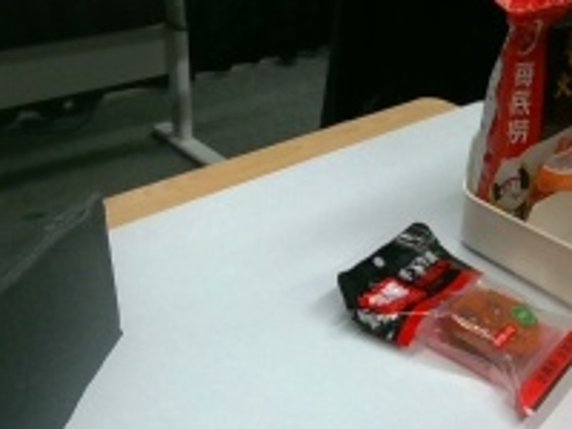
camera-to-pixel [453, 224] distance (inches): 20.5
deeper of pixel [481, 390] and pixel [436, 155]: pixel [436, 155]
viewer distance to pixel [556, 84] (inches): 17.1
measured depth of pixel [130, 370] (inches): 14.5
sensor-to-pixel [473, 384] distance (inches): 14.3
